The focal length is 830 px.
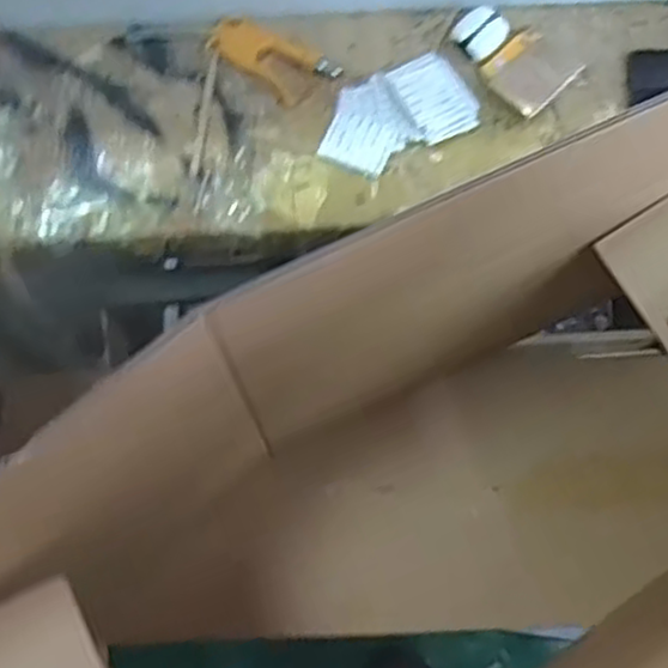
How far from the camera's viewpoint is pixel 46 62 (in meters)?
0.920

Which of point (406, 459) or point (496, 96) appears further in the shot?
point (406, 459)

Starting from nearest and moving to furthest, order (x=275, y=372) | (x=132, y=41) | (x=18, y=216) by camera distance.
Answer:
(x=275, y=372) < (x=18, y=216) < (x=132, y=41)

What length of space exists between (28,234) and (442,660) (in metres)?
1.042

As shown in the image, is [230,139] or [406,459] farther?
[406,459]

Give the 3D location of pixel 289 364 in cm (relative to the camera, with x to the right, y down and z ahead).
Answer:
(-3.7, 2.6, 69.9)

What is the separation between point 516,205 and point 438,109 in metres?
0.201

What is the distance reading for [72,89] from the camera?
896 millimetres

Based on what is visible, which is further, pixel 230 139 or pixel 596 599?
pixel 596 599

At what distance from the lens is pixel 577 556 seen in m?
0.989

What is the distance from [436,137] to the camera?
0.852 meters

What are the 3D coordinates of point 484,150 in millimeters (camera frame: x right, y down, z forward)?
(155, -189, 856)

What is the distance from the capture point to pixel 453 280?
28.07 inches

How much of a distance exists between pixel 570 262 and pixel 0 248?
54.6 cm

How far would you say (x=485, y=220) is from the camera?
2.306 ft

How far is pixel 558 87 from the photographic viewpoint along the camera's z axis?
862mm

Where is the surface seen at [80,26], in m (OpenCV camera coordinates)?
(-0.277, -0.337, 0.926)

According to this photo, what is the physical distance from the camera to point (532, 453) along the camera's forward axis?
1014 millimetres

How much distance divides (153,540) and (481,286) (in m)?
0.433

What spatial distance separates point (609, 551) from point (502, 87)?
0.547 metres

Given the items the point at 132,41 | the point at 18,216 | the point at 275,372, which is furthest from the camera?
the point at 132,41

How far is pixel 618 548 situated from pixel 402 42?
629mm

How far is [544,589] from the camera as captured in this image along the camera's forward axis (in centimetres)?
98.5
